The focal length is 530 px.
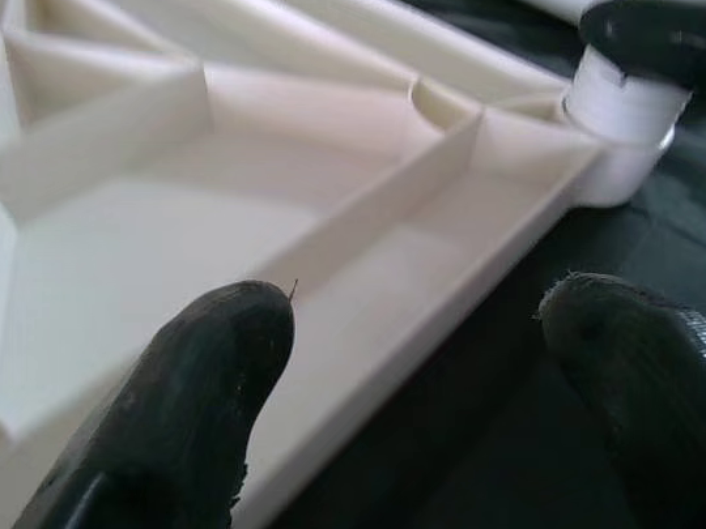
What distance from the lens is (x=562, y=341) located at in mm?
92

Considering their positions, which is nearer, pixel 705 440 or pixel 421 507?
pixel 705 440

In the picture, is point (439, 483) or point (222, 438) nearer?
point (222, 438)

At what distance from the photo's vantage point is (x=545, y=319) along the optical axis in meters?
0.098

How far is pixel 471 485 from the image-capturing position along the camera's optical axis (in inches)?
6.75

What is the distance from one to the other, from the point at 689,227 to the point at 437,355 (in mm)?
174

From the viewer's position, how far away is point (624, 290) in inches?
3.23

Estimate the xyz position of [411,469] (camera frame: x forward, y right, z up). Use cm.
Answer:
(17.6, 2.0, -6.9)

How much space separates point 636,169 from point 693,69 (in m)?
0.068

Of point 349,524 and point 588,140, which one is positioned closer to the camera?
point 349,524

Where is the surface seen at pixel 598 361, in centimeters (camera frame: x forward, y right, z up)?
(8.2, 3.9, -1.5)

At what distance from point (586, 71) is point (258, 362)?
22.3 centimetres

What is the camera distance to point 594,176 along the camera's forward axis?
0.261m

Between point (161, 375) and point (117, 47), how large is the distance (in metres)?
0.323

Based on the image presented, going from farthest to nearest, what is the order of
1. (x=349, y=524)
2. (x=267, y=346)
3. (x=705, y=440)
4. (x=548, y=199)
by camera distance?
(x=548, y=199) → (x=349, y=524) → (x=267, y=346) → (x=705, y=440)

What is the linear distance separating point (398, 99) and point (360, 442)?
0.570ft

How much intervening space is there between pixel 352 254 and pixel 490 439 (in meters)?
0.092

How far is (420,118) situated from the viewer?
0.889ft

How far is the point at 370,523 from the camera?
6.45 inches

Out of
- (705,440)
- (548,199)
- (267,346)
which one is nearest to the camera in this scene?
(705,440)

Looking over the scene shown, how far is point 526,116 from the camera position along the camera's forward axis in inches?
10.54

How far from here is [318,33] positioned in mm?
309

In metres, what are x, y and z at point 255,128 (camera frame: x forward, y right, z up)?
(0.279, -0.050, 0.070)
